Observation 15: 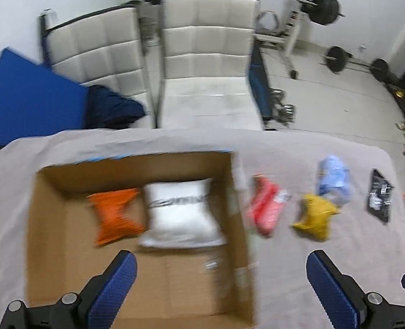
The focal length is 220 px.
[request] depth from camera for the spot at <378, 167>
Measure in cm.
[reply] 46.8cm
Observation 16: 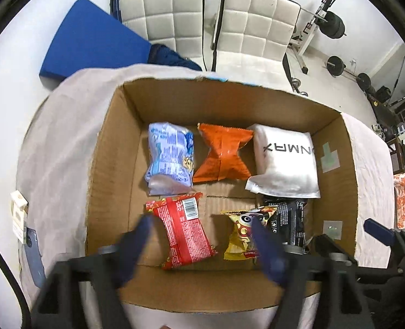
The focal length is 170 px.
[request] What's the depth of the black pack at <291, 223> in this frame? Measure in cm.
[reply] 22.2cm
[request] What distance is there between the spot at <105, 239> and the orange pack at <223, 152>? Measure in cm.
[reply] 18.8cm
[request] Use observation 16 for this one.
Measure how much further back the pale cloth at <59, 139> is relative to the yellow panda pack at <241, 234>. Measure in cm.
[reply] 4.6cm
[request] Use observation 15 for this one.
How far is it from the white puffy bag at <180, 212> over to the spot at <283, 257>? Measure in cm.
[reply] 21.0cm
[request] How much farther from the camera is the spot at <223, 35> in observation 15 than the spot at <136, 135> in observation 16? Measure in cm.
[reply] 59.9cm
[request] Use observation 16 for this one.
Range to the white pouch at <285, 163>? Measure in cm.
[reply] 21.2cm
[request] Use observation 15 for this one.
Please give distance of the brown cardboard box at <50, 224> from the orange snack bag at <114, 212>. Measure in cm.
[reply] 13.6cm
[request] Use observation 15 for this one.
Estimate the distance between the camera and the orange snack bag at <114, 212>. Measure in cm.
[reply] 33.4cm
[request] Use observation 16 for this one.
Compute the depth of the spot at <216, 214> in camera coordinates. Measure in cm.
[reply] 24.9cm
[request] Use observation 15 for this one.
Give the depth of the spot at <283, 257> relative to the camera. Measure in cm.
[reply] 36.0cm
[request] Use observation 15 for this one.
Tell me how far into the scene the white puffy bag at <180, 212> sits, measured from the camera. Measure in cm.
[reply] 32.9cm
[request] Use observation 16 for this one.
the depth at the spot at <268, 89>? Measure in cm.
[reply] 18.7cm
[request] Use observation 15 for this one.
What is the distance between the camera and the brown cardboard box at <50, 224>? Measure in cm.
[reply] 31.8cm
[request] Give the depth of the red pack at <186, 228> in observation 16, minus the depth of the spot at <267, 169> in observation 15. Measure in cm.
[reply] -22.8cm
